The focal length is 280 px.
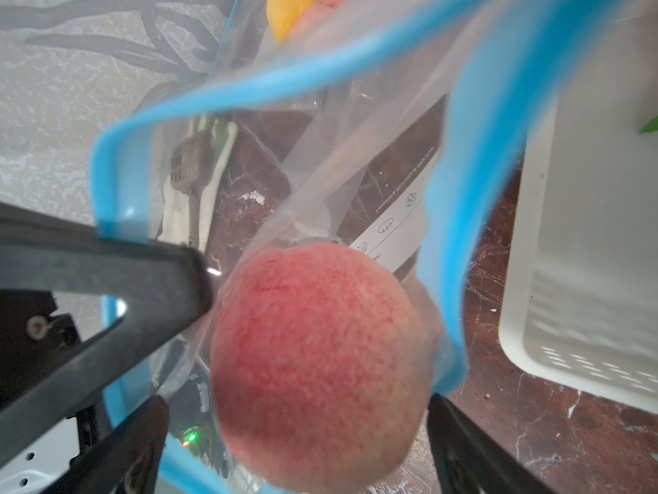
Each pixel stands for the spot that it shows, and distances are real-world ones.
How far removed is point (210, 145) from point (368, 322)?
0.44 m

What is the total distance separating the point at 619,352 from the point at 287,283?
0.25 metres

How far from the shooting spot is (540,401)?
22.8cm

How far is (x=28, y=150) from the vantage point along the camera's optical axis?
1.187ft

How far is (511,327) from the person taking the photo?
0.567ft

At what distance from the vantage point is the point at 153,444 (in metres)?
0.08

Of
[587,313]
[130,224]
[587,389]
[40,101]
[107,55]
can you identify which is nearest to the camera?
[130,224]

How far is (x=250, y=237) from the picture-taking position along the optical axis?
1.266 ft

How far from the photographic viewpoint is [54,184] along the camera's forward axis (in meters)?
0.40

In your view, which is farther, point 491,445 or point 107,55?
point 107,55

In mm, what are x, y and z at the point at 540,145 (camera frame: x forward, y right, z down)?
(180, 122, -55)

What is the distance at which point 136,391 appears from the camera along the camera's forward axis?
71 mm

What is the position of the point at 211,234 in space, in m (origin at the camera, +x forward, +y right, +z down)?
(0.422, -0.189, -0.018)

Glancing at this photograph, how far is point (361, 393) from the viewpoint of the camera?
0.08m

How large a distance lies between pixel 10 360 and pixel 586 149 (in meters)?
0.34

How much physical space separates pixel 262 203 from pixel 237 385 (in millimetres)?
324

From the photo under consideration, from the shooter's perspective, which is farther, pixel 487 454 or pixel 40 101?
pixel 40 101

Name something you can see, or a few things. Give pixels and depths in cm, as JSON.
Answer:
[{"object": "red peach", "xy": [319, 367], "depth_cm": 8.0}]
